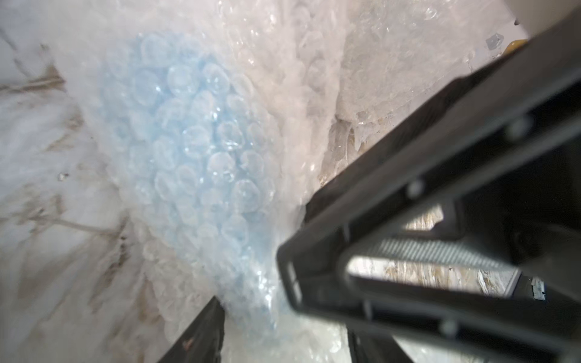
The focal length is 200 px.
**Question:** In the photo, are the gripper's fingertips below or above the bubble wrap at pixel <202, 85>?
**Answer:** Below.

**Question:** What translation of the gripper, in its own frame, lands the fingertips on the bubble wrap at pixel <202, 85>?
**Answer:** Left by 2.7 cm, up by 8.5 cm, forward by 0.8 cm.

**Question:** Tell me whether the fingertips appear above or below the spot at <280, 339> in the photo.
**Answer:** Above.

